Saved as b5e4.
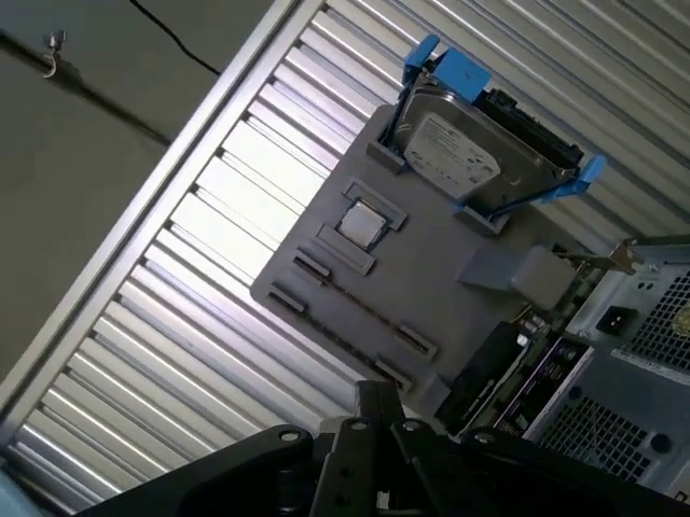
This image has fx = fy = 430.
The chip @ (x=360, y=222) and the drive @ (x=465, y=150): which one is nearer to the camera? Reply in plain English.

Of the drive @ (x=465, y=150) and the chip @ (x=360, y=222), the one nearer the lens is the drive.

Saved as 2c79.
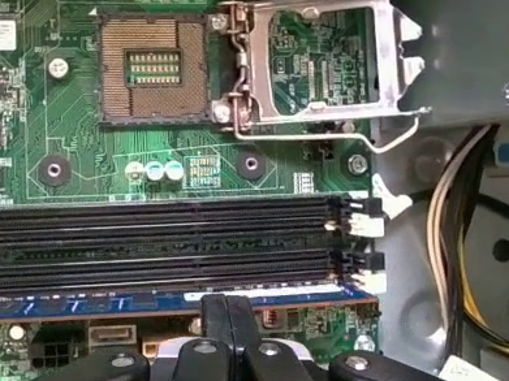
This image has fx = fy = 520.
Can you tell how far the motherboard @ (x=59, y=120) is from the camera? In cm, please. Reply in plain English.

The motherboard @ (x=59, y=120) lies at roughly 19.3 cm from the camera.

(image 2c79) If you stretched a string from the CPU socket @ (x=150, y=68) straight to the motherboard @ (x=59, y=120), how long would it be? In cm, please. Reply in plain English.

The estimated distance from the motherboard @ (x=59, y=120) to the CPU socket @ (x=150, y=68) is 4.0 cm.

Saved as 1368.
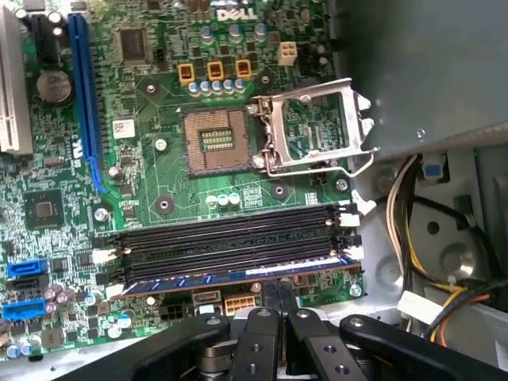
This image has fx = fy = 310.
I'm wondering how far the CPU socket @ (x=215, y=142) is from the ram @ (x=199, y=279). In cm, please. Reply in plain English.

The distance from the ram @ (x=199, y=279) to the CPU socket @ (x=215, y=142) is 8.6 cm.

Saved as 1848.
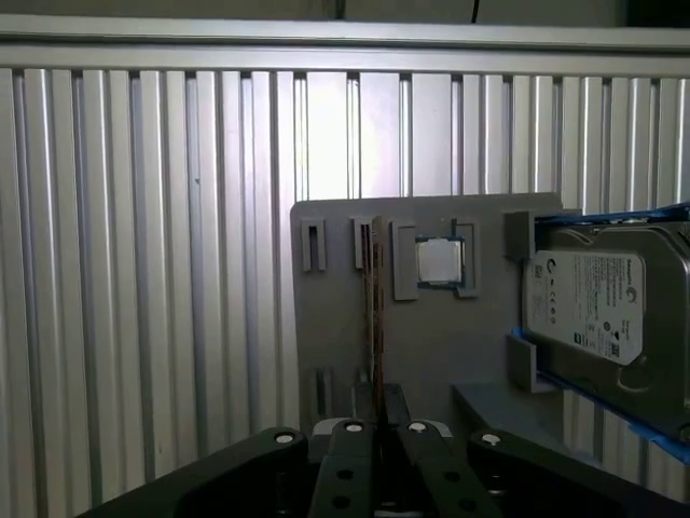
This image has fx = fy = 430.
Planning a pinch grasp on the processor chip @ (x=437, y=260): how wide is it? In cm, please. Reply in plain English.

The breadth of the processor chip @ (x=437, y=260) is about 3.3 cm.

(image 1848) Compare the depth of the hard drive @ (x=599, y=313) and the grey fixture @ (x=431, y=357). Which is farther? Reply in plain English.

Of the two, the hard drive @ (x=599, y=313) and the grey fixture @ (x=431, y=357), the farther is the grey fixture.

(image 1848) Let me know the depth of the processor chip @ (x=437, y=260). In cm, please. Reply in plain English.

Judging by eye, the processor chip @ (x=437, y=260) is 30.8 cm from the camera.

